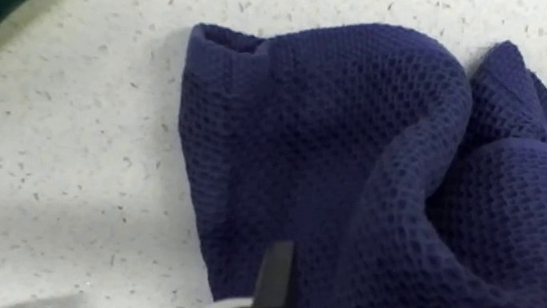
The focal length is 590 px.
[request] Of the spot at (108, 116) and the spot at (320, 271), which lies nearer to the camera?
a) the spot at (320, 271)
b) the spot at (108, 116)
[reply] a) the spot at (320, 271)
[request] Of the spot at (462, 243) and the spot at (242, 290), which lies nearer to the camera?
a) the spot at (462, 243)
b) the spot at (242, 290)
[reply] a) the spot at (462, 243)
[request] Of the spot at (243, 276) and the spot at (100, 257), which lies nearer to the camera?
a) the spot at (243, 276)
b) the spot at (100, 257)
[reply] a) the spot at (243, 276)
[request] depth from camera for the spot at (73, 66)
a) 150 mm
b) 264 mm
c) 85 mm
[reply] b) 264 mm
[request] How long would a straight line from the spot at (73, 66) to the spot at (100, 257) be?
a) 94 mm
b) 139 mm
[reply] a) 94 mm
